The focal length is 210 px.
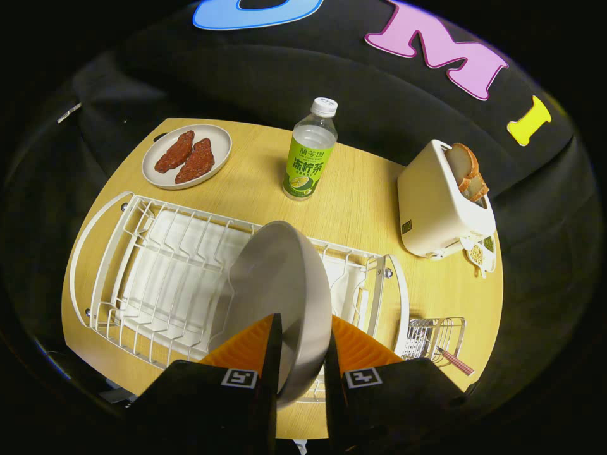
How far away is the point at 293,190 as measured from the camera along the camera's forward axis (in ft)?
1.102

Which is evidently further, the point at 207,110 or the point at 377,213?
the point at 207,110

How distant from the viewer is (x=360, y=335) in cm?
10.3

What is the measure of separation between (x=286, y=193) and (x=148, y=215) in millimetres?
252

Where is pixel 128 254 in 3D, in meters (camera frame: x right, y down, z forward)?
(-0.292, 0.047, 0.250)

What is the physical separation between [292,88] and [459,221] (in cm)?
46.5

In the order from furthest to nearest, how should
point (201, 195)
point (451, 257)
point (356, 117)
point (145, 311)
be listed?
point (356, 117)
point (451, 257)
point (201, 195)
point (145, 311)

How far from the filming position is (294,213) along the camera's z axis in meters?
0.353

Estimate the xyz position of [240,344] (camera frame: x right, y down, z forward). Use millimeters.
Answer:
(-35, 74, 94)

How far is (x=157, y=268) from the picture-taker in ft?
0.847

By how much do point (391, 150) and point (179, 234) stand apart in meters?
0.570

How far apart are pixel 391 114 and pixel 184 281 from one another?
59.2 cm

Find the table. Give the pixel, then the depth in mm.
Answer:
(361,208), 386 mm

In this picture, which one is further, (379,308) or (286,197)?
(286,197)

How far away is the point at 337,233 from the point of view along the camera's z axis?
35.2 centimetres

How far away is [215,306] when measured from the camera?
0.837ft

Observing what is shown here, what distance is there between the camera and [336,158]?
43.6cm

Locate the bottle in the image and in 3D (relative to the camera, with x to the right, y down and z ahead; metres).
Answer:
(309,151), at (0.008, -0.112, 0.252)

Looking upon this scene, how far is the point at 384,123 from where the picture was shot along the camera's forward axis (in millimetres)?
442

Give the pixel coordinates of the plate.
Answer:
(273,285)
